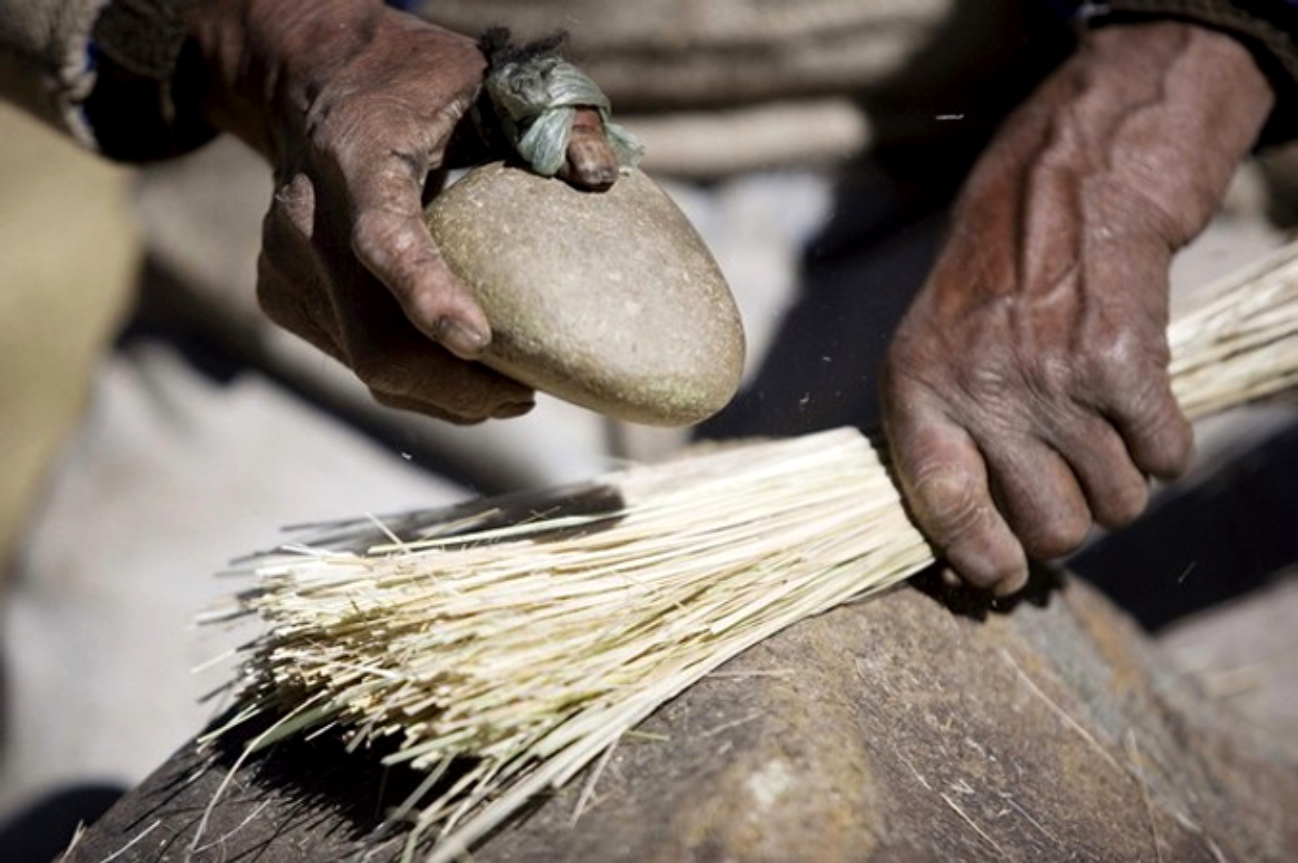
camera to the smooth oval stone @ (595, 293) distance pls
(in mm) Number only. 761
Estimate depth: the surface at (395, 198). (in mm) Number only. 780
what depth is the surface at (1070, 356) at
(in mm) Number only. 876
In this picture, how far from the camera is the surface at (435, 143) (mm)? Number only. 818
